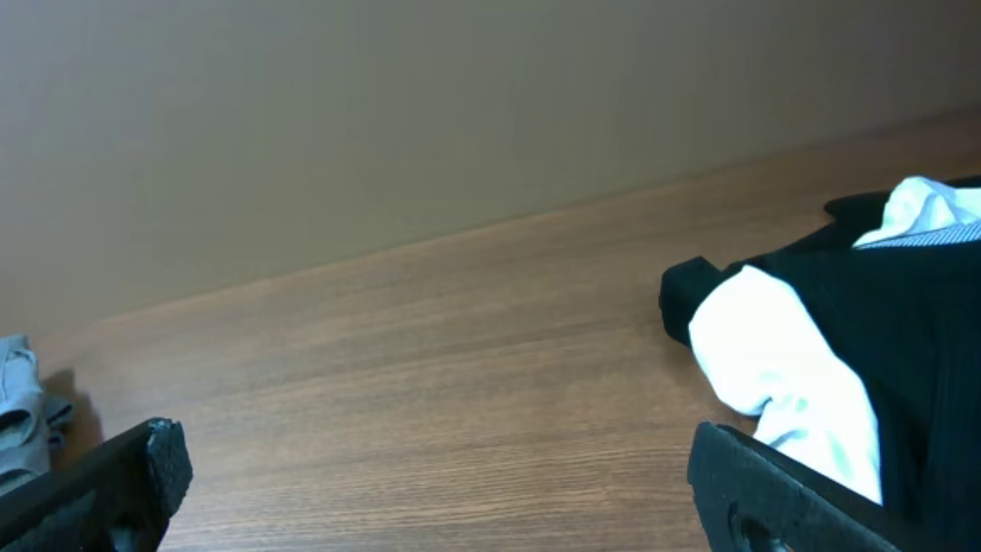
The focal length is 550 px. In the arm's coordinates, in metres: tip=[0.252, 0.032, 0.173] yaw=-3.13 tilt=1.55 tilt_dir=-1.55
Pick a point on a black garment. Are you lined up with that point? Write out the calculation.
Black garment: at (902, 316)
Spot straight below the gripper: below the picture
Error right in the picture ~ 0.219 m
Error up in the picture ~ 0.192 m
Picture right, in the arm's axes = (cos(yaw), sin(yaw)) = (cos(-3.13), sin(-3.13)) = (-1.000, -0.012)
Picture up, in the arm's axes = (-sin(yaw), cos(yaw)) = (0.012, -1.000)
Move = error right * picture right + error up * picture up = 0.219 * (-1.000, -0.012) + 0.192 * (0.012, -1.000) = (-0.217, -0.195) m
Goal = tip + move = (0.252, 0.032) + (-0.217, -0.195) = (0.035, -0.163) m
Distance to move = sqrt((-0.217)**2 + (-0.195)**2) = 0.292 m
Lined up (within 0.02 m)? 0.292 >= 0.02, so no
